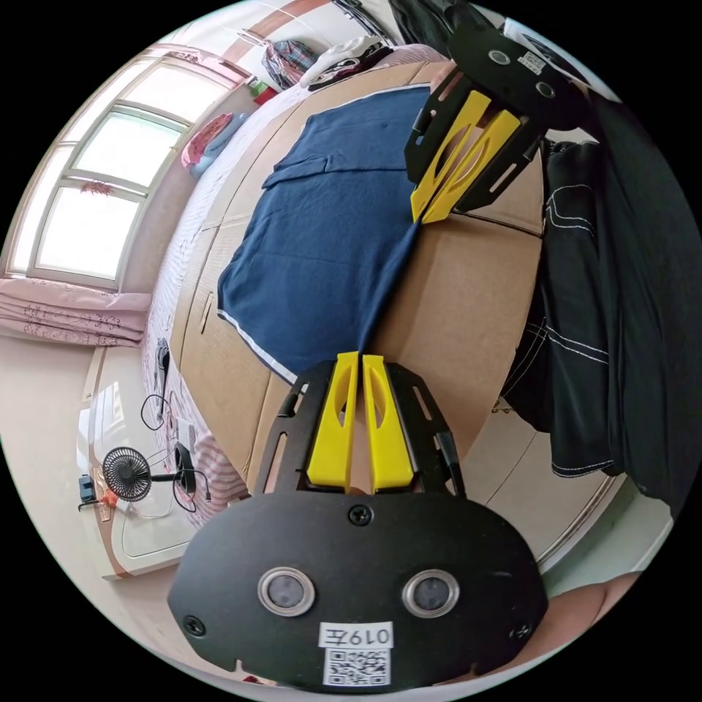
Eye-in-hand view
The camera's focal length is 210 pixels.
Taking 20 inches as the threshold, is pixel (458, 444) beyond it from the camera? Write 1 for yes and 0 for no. 0
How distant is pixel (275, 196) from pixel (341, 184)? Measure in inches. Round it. Roughly 10 inches.
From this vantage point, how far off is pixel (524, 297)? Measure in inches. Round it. Roughly 9 inches.
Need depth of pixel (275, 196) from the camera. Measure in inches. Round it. Roughly 18 inches.
